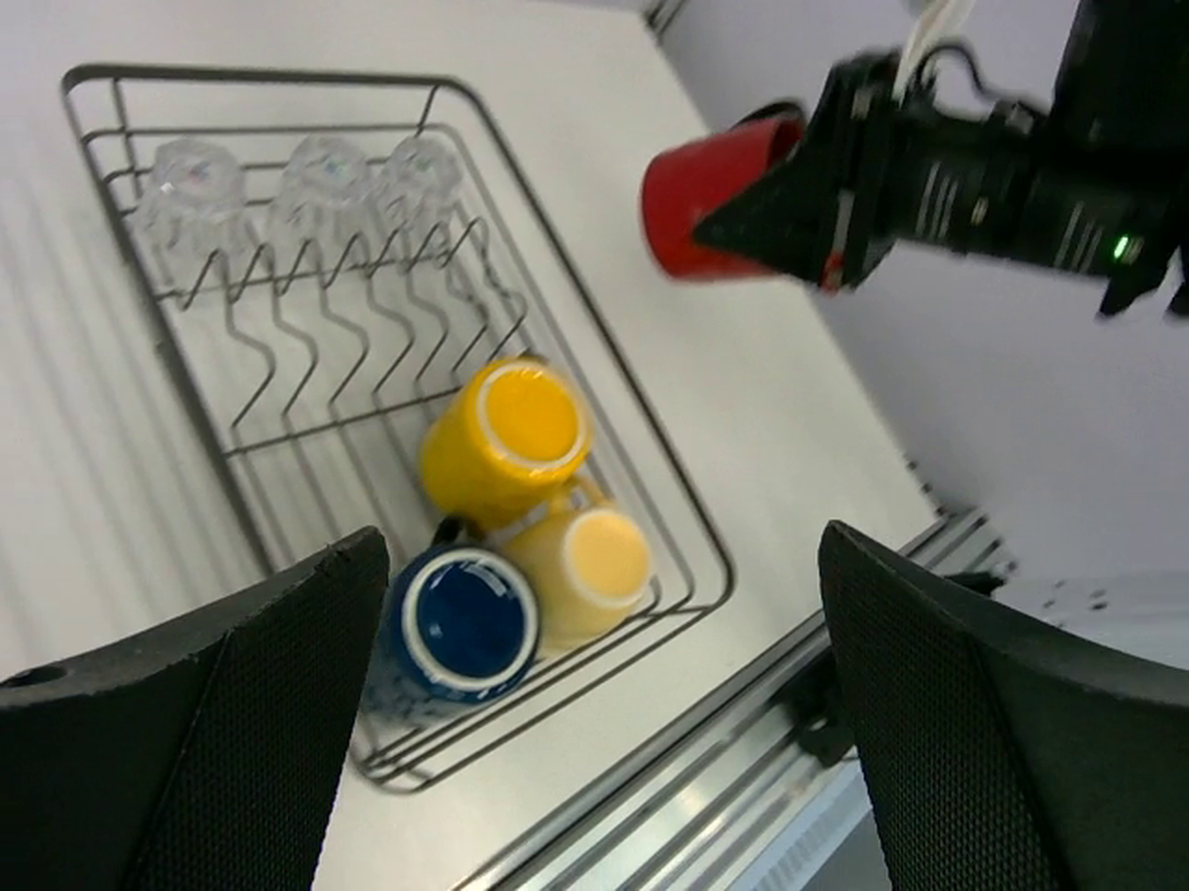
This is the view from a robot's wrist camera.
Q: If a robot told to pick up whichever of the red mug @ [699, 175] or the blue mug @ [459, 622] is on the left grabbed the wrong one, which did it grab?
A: the red mug
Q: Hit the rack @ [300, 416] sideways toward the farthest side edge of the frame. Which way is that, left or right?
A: right
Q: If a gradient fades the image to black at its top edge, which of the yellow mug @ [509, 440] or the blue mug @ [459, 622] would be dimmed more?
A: the yellow mug
